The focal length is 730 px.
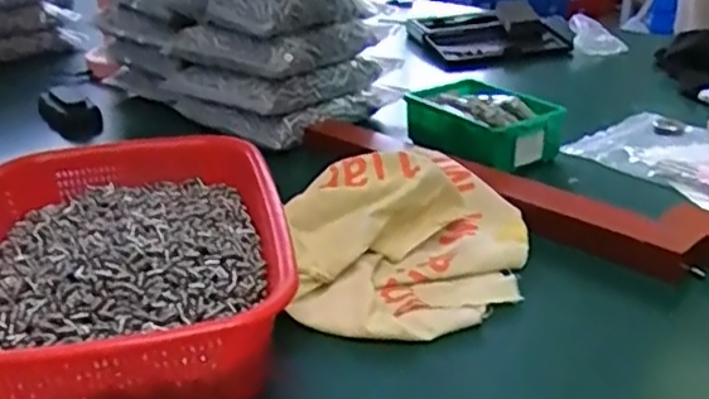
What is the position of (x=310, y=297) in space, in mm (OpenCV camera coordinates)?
(-30, 67, 502)

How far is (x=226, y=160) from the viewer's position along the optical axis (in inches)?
24.21

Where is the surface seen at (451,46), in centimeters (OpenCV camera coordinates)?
(14.6, -23.1, 110.8)

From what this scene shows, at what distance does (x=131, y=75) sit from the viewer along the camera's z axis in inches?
39.83

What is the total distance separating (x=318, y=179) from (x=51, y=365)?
0.248 m

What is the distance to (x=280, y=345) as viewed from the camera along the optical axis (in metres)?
0.460

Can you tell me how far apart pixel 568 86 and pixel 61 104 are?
72.8 centimetres

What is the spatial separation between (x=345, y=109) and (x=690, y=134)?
374 mm

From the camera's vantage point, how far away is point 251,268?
468mm

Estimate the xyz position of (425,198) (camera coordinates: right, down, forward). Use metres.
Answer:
(0.054, 0.000, 0.561)

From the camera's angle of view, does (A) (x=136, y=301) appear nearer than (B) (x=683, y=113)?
Yes

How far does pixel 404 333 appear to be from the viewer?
1.541 feet

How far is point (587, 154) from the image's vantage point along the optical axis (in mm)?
733

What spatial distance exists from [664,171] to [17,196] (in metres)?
0.557

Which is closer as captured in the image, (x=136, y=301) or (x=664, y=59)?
(x=136, y=301)

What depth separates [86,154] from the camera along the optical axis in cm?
58.5

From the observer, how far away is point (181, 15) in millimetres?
828

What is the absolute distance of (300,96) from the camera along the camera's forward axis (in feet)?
2.545

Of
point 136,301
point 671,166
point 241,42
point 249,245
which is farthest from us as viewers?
point 241,42

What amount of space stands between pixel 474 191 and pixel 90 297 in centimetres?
32.7

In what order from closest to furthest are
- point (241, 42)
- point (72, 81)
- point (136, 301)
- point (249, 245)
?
point (136, 301)
point (249, 245)
point (241, 42)
point (72, 81)

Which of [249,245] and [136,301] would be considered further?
[249,245]

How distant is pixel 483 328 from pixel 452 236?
4.91 inches
